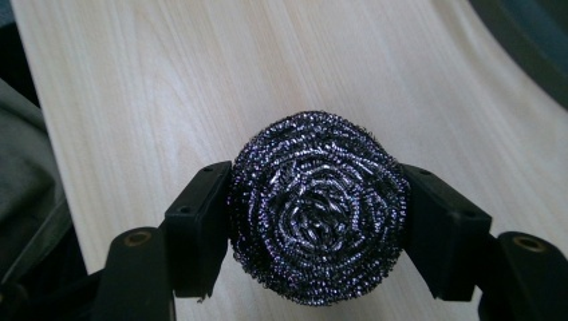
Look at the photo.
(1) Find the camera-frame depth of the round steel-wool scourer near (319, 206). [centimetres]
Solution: 7.5 cm
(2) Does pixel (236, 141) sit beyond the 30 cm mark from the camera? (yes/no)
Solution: No
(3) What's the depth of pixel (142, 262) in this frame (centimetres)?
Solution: 5.7 cm
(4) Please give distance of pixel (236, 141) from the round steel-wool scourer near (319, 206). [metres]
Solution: 0.087 m
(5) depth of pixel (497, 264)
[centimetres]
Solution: 6.1 cm
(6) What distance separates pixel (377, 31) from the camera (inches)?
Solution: 6.0 in
